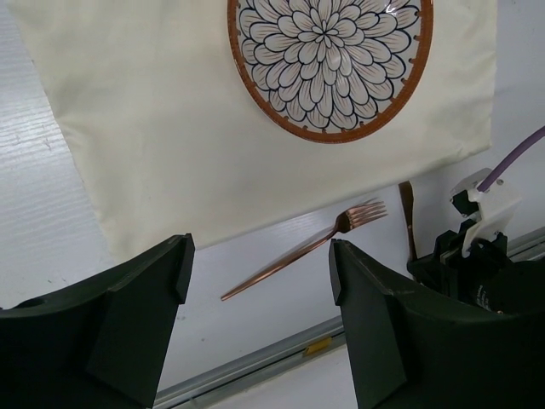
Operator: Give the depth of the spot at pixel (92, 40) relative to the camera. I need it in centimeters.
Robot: Around 26.5 cm.
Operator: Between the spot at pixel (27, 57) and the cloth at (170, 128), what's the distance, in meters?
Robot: Around 0.116 m.
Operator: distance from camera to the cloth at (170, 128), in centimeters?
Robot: Around 30.3 cm.
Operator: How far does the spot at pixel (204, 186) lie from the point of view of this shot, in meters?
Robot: Around 0.329 m.
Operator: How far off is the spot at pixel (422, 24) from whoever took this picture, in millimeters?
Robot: Around 326 mm.
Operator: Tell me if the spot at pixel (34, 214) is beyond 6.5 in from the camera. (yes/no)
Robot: Yes.
